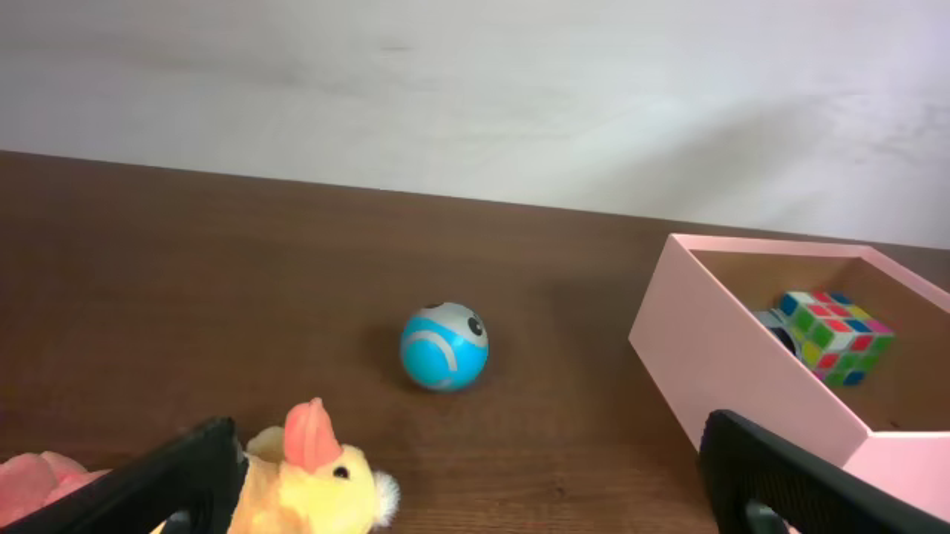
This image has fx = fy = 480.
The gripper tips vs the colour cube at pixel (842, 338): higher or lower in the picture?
Lower
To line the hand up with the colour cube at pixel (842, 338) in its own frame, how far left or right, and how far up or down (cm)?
Right 27.6 cm, down 13.5 cm
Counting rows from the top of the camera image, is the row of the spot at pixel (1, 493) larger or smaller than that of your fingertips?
Larger
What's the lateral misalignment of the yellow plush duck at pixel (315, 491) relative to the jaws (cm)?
Left 6.9 cm
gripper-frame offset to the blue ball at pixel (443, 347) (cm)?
Left 2.1 cm, down 10.2 cm, forward 17.4 cm
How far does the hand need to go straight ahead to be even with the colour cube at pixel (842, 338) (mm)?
230 mm
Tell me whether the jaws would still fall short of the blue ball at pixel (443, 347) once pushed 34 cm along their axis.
No
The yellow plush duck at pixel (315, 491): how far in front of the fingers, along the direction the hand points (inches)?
2.8 in
